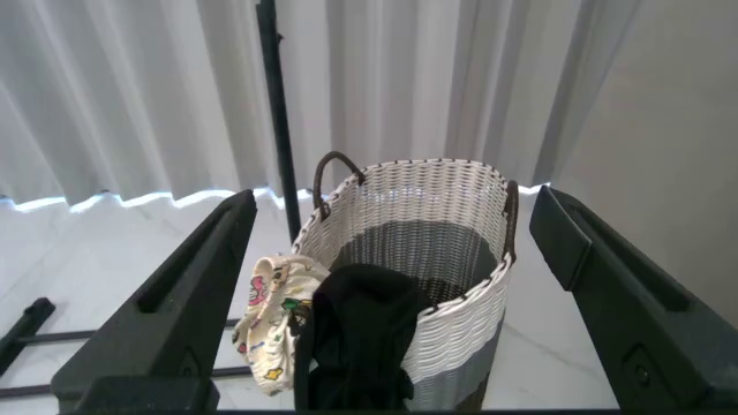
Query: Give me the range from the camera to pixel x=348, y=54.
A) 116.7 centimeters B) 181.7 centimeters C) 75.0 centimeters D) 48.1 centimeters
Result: A
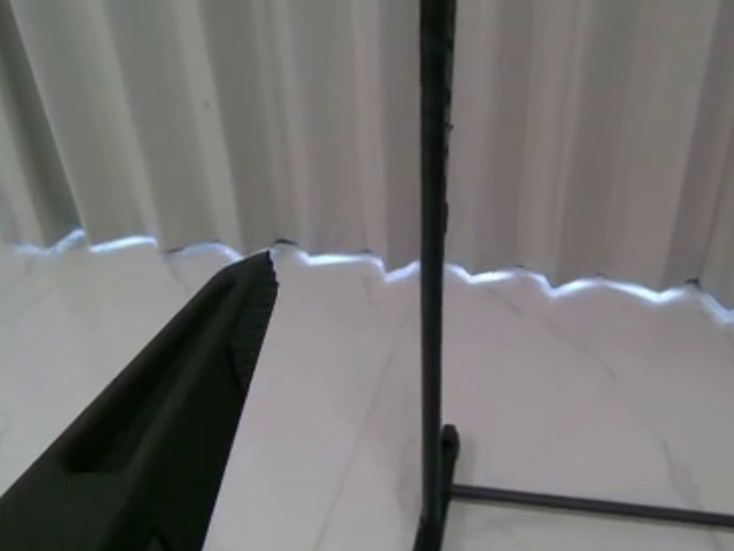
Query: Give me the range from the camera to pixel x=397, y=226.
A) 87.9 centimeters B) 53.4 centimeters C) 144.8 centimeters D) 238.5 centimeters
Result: C
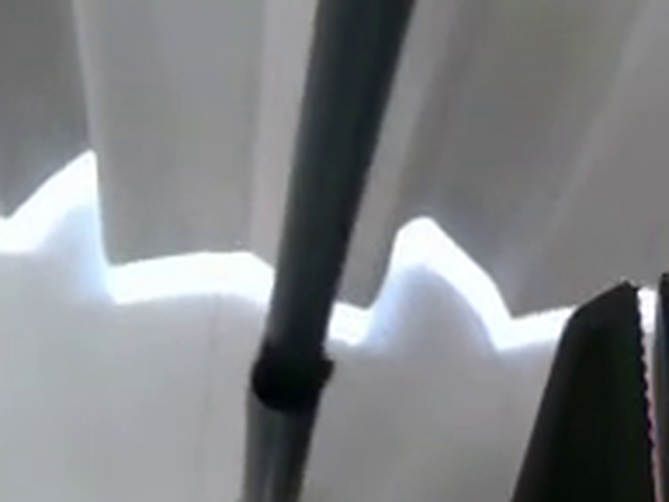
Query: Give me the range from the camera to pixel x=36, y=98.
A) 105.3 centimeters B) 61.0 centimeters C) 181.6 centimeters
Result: A
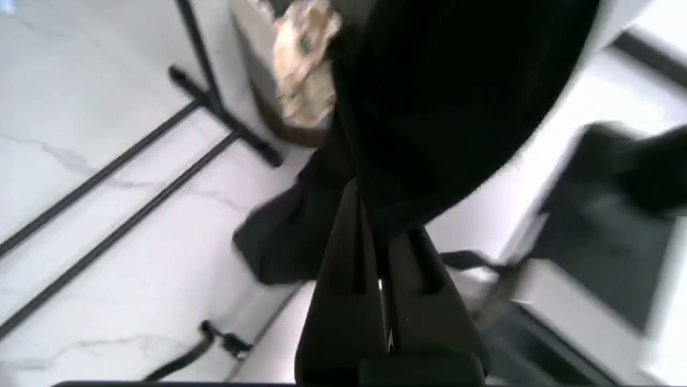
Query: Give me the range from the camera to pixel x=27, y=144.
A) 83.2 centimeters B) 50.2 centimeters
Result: A
